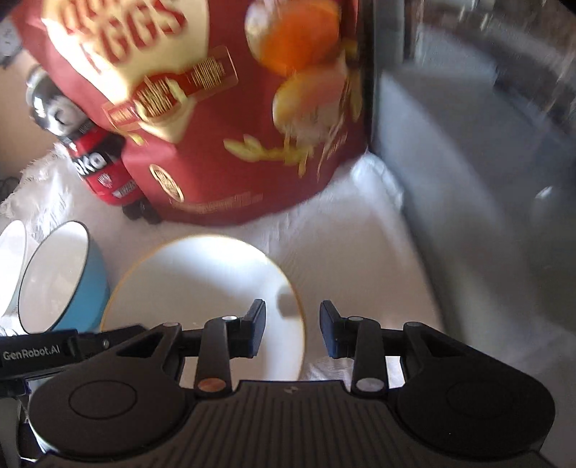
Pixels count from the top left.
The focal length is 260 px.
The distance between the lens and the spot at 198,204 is 242 millimetres.
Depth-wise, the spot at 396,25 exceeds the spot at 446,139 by 36 millimetres.
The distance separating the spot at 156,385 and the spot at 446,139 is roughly 180 millimetres.
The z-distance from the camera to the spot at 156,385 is 53 millimetres.
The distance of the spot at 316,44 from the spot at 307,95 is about 44 millimetres.
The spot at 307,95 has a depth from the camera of 192 millimetres.
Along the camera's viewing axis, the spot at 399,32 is 177 millimetres out.
